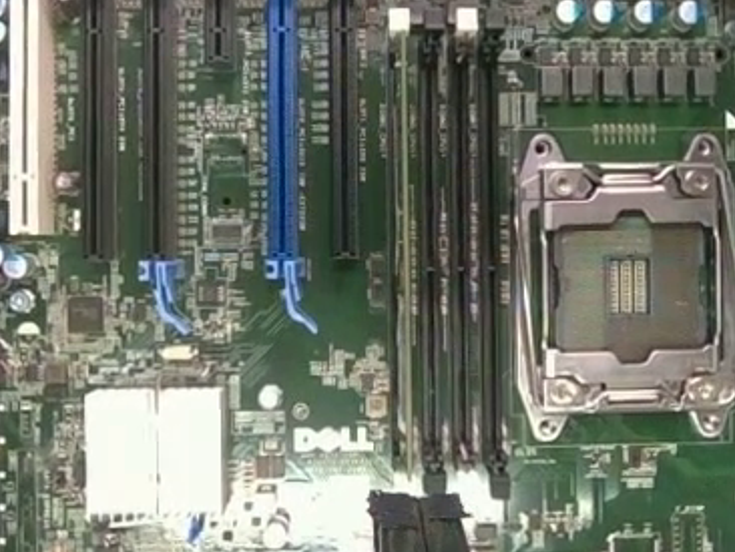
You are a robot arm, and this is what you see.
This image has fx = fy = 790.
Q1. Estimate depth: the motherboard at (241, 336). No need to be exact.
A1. About 27 cm from the camera.

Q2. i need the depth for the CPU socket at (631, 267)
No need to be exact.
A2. It's 27 cm away.

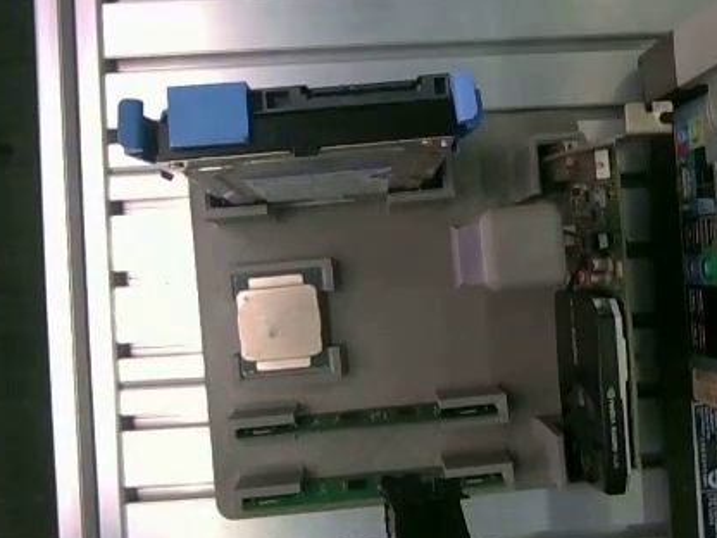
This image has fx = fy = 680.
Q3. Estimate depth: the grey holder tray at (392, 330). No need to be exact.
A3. About 37 cm from the camera.

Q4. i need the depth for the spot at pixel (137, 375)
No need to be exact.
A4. It's 38 cm away.

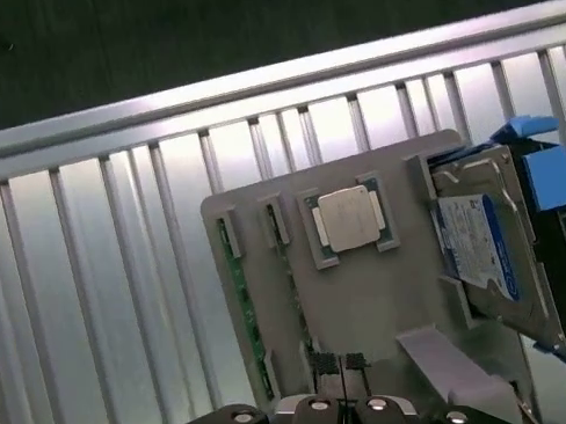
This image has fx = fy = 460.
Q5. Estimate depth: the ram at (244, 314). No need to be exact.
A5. About 32 cm from the camera.

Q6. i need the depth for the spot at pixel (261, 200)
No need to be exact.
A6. It's 33 cm away.

